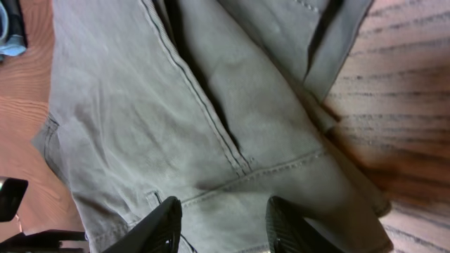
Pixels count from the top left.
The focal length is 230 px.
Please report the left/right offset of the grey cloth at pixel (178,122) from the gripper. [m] From here, 0.026 m to the left.
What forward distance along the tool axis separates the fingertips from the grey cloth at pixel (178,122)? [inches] 2.1 in or so.
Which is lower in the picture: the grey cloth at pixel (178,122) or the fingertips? In the picture, the fingertips appear lower than the grey cloth at pixel (178,122).
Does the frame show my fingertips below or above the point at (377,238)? The fingertips appear above the point at (377,238) in the frame.
